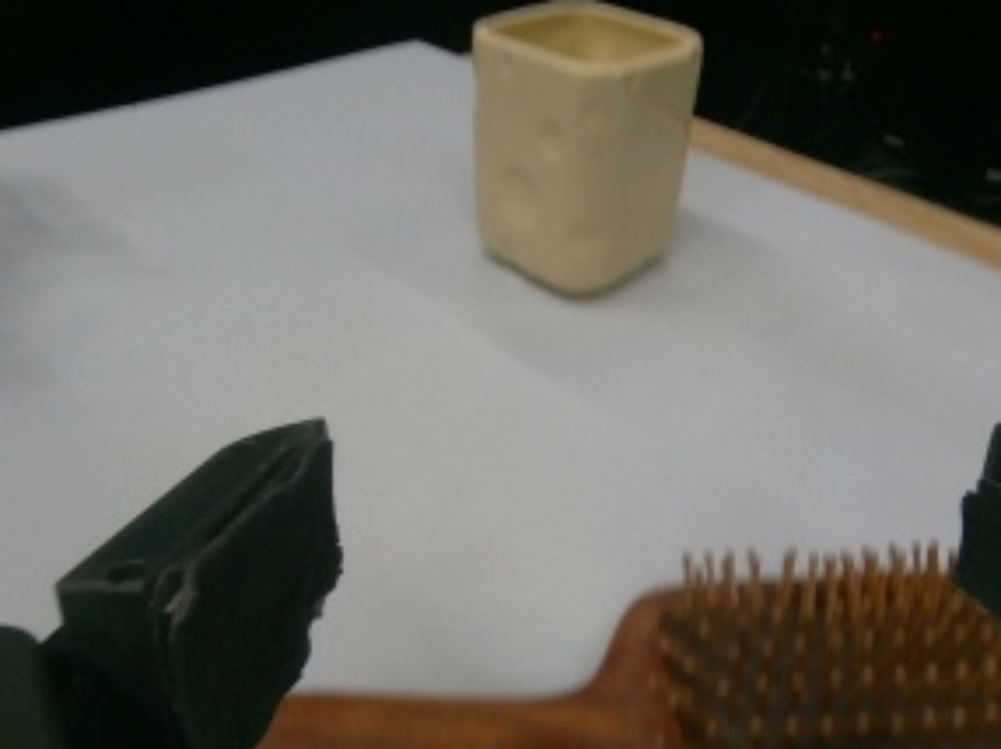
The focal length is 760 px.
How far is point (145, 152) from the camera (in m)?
0.474
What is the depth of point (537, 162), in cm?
33.2
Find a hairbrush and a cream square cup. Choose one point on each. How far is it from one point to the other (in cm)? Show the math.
Hairbrush: at (806, 705), depth ≈ 18.7 cm
Cream square cup: at (572, 187), depth ≈ 32.9 cm
Offset across the image ≈ 18.0 cm
Depth offset = 32.9 − 18.7 = 14.2 cm
Total distance = √(offset across the image² + depth offset²) = √(18.0² + 14.2²) = 22.9 cm
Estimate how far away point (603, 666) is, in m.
0.211
